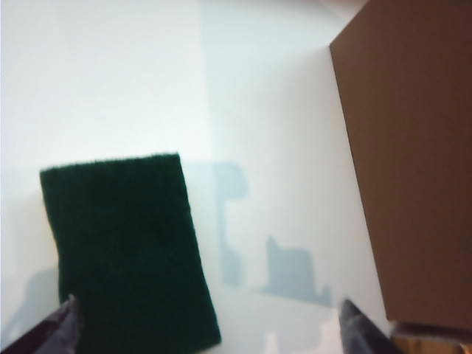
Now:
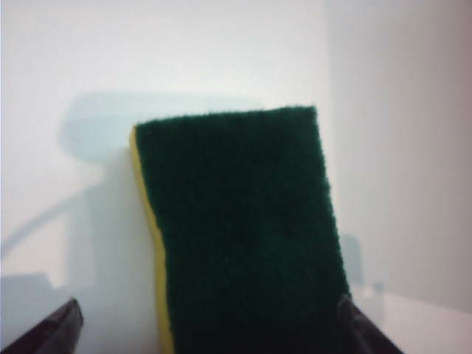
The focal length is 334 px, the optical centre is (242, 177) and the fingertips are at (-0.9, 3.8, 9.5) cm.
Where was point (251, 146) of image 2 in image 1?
[128, 182]
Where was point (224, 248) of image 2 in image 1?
[106, 253]
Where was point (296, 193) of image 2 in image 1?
[165, 214]
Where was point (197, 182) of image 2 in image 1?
[85, 208]
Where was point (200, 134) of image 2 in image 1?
[87, 176]
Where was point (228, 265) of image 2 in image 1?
[109, 265]
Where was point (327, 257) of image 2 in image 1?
[189, 259]
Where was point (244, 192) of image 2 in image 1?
[123, 214]
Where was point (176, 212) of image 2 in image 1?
[68, 229]
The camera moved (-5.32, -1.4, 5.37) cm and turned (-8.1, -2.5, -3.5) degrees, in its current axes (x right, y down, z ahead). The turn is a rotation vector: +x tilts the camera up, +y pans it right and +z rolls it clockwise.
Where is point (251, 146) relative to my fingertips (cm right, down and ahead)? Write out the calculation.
Same point in image 1: (128, 182)
Lens distortion: small
With the camera's turn undone = (128, 182) rotated by (8.1, 2.5, 3.5) degrees = (144, 128)
Shift in x = 144 - 251 = -107 px
Pixels from centre = 144 - 242 = -98 px
Depth = (focal length * move right - pixels from centre * move ahead) / shift = (334 * (-5.32) - (-98) * 5.37) / (-107) = (-1776.88 - (-526.26)) / (-107) = -1250.62 / (-107) = 11.7 cm
Right of the camera = (x - centre x) * depth / focal length = (251 - 242) * 11.7 / 334 = 0.3 cm
Down from the camera = (y - centre y) * depth / focal length = (146 - 177) * 11.7 / 334 = -1.1 cm
Offset = (right, down, depth) - fingertips = (0.3, -1.1, 11.7) - (-0.9, 3.8, 9.5) = (1.2, -4.9, 2.2) cm
Between the fingers? no
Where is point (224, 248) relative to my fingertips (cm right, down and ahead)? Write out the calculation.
Same point in image 1: (106, 253)
Lens distortion: small
With the camera's turn undone = (106, 253) rotated by (8.1, 2.5, 3.5) degrees = (122, 196)
Shift in x = 122 - 224 = -102 px
Pixels from centre = 122 - 242 = -120 px
Depth = (focal length * move right - pixels from centre * move ahead) / shift = (334 * (-5.32) - (-120) * 5.37) / (-102) = (-1776.88 - (-644.4)) / (-102) = -1132.48 / (-102) = 11.1 cm
Right of the camera = (x - centre x) * depth / focal length = (224 - 242) * 11.1 / 334 = -0.6 cm
Down from the camera = (y - centre y) * depth / focal length = (248 - 177) * 11.1 / 334 = 2.4 cm
Offset = (right, down, depth) - fingertips = (-0.6, 2.4, 11.1) - (-0.9, 3.8, 9.5) = (0.3, -1.4, 1.6) cm
Between the fingers? no
